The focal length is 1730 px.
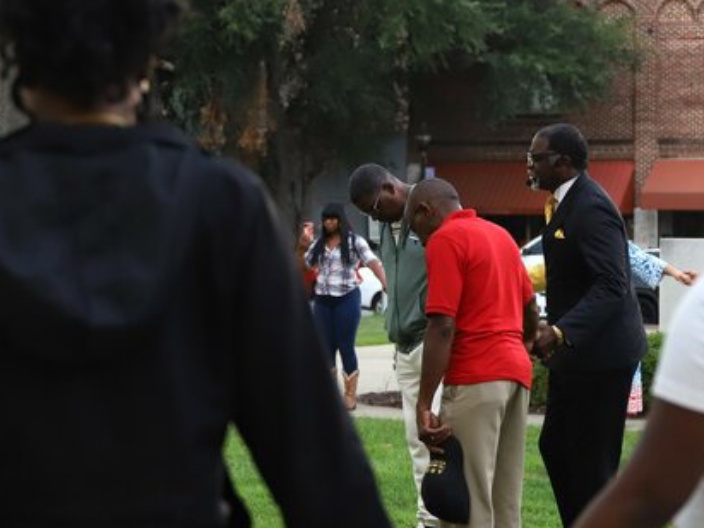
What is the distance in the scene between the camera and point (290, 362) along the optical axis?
2.49 m

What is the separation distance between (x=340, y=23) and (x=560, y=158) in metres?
36.1

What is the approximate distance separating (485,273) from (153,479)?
167 inches

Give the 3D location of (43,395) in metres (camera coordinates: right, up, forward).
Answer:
(-0.42, -0.18, 2.37)

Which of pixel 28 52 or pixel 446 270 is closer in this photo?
pixel 28 52

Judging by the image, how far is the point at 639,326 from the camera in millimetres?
7286

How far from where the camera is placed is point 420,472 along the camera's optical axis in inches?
363

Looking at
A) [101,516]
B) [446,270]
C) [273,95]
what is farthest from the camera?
[273,95]

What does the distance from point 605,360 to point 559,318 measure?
29 centimetres

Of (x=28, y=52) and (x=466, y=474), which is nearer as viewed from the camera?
(x=28, y=52)

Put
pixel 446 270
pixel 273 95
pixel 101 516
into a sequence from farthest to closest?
pixel 273 95 → pixel 446 270 → pixel 101 516

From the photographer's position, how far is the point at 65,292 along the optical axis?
2.32 metres

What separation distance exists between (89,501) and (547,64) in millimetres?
40467

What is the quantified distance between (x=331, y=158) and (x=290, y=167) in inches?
48.0

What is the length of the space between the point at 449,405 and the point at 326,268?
8149mm

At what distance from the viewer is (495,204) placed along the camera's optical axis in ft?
149

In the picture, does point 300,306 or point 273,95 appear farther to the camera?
point 273,95

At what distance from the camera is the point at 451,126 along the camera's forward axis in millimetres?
46825

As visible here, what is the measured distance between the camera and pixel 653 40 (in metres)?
44.1

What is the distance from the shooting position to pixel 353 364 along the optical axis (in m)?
15.5

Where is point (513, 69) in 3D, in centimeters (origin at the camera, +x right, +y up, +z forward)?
(398, 481, 4271)

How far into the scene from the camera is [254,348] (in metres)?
2.47

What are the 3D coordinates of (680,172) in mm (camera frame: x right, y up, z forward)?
(8347, 2335, 43551)
